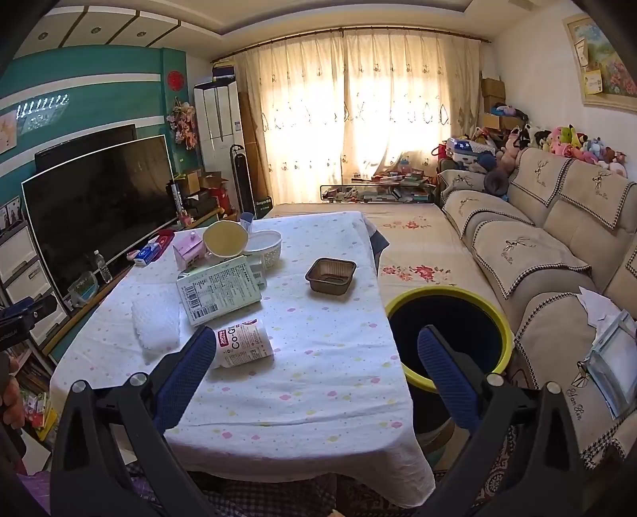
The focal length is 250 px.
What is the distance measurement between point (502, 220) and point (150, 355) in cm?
174.3

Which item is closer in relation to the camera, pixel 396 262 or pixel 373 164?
pixel 396 262

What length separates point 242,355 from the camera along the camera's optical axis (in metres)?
0.257

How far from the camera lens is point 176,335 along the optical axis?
0.314 meters

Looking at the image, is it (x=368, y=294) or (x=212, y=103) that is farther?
(x=212, y=103)

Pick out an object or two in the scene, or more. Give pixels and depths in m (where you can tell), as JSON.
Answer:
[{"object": "bottle", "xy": [243, 342], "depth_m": 0.259}, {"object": "beige sofa", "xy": [538, 255]}]

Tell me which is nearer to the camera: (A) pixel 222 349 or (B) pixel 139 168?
(A) pixel 222 349

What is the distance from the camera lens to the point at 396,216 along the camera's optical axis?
2.102 meters

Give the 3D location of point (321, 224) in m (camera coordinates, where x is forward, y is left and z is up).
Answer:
(0.599, -0.012, 0.089)

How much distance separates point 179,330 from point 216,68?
2.985 metres

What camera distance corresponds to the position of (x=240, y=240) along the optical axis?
1.383ft

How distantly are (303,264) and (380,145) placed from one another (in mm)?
2647

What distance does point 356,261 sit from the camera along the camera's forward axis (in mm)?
454

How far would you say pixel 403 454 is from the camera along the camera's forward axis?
0.166m

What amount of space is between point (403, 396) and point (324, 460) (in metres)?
0.103

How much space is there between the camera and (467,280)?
1.174 m

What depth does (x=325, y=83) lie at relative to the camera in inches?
91.67

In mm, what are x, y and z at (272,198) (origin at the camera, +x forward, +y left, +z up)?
(3104, 567, 815)
